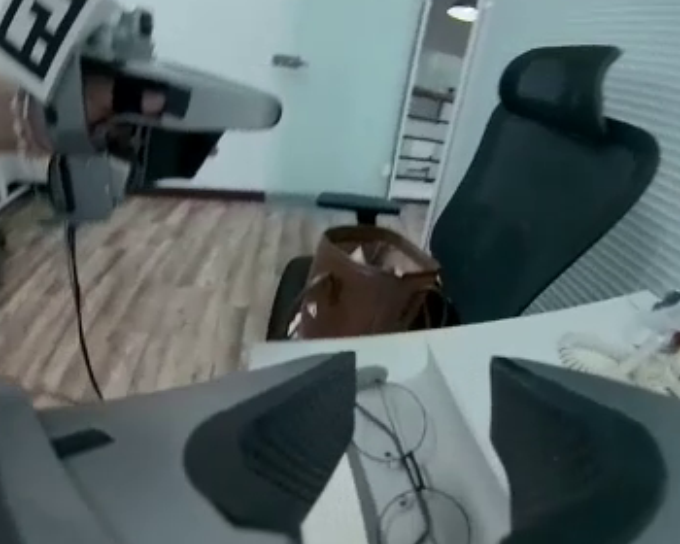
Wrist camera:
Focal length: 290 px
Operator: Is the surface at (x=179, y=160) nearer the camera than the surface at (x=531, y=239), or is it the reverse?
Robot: Of the surface at (x=179, y=160) and the surface at (x=531, y=239), the one in front from the camera's view is the surface at (x=179, y=160).
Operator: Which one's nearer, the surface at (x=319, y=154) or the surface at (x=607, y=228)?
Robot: Of the surface at (x=319, y=154) and the surface at (x=607, y=228), the camera is closer to the surface at (x=607, y=228).
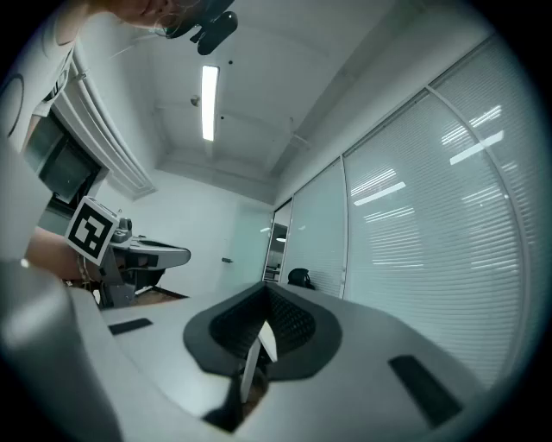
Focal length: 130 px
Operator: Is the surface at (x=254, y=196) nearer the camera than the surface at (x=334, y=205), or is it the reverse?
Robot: Of the surface at (x=254, y=196) and the surface at (x=334, y=205), the one in front from the camera's view is the surface at (x=334, y=205).
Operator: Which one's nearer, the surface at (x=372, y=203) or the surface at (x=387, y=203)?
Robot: Of the surface at (x=372, y=203) and the surface at (x=387, y=203), the camera is closer to the surface at (x=387, y=203).
